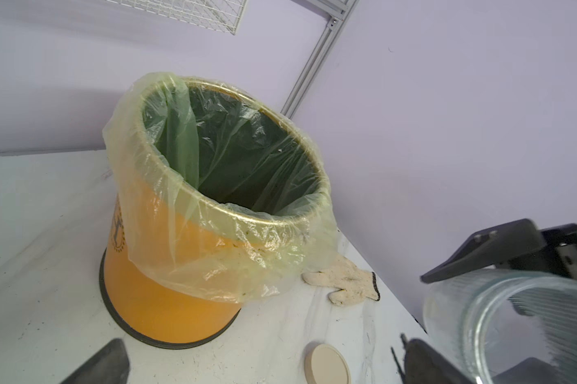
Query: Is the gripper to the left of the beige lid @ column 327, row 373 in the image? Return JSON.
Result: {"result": true}
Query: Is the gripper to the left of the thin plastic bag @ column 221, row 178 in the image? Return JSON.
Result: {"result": false}
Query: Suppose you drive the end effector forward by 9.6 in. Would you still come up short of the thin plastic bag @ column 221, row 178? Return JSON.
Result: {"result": true}
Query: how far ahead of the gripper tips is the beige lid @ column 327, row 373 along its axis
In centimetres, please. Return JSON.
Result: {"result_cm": 22.3}
